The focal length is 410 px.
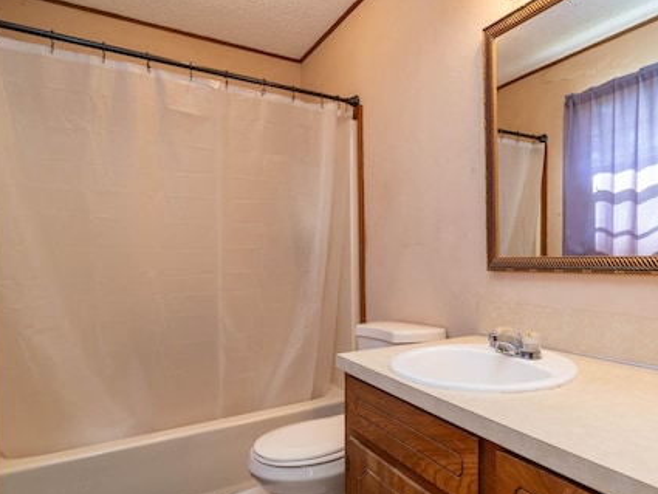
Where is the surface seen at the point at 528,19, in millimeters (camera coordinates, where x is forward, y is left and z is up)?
(1231, -619, 697)

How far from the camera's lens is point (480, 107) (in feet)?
4.65

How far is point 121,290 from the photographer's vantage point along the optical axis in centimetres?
184

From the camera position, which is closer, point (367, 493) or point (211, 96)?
point (367, 493)

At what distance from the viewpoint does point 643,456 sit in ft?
1.62

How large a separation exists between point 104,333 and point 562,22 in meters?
2.00

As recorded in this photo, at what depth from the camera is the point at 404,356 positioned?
3.61 ft

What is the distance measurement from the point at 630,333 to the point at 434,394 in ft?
1.86

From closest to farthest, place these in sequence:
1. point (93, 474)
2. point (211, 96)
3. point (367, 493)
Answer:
1. point (367, 493)
2. point (93, 474)
3. point (211, 96)

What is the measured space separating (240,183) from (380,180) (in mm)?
663

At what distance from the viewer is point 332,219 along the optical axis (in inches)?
87.3

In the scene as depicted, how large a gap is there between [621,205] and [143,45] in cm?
258

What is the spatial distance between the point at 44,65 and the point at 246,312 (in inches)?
47.8

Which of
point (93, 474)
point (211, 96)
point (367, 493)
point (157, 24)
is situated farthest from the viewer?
point (157, 24)

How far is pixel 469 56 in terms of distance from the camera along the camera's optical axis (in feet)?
4.83

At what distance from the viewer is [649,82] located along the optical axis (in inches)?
36.6

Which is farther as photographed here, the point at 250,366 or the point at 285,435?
the point at 250,366

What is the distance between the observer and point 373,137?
6.87ft

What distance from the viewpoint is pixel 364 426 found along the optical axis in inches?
40.8

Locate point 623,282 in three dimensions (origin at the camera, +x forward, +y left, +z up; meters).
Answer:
(0.96, -0.77, -0.09)

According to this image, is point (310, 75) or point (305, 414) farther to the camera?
point (310, 75)

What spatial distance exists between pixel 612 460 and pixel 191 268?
1.76 meters

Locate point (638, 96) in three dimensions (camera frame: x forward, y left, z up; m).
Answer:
(0.95, -0.78, 0.38)
